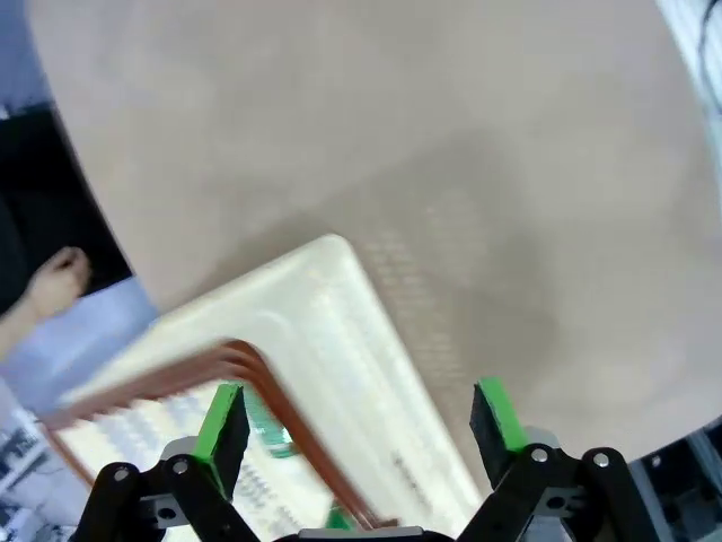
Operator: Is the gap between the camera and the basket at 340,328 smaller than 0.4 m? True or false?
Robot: true
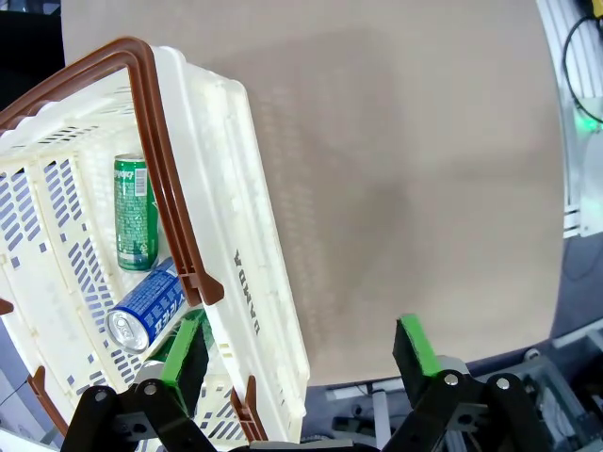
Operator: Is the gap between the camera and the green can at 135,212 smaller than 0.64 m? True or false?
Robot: true
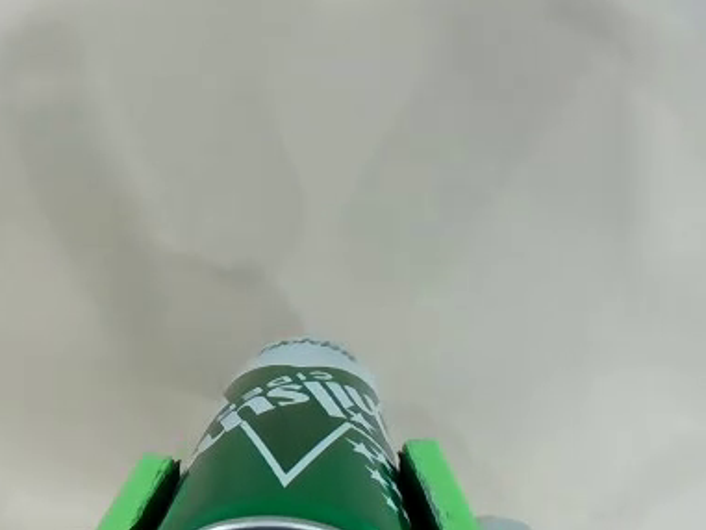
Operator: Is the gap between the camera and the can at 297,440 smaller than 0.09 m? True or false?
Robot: false
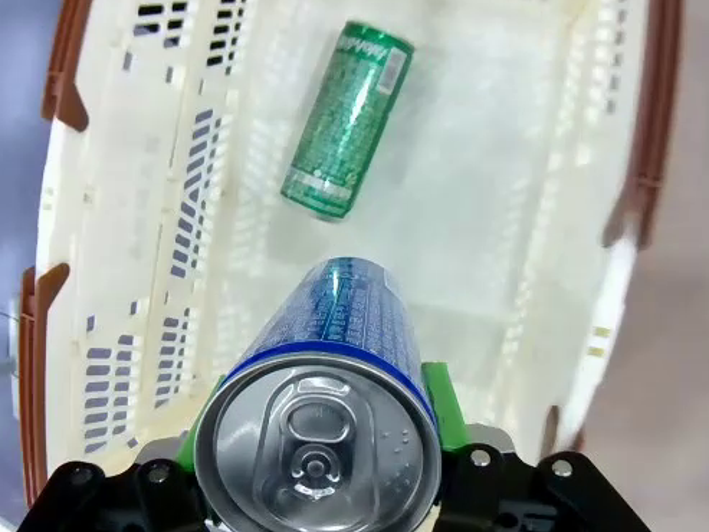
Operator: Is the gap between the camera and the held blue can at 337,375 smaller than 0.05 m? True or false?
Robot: false
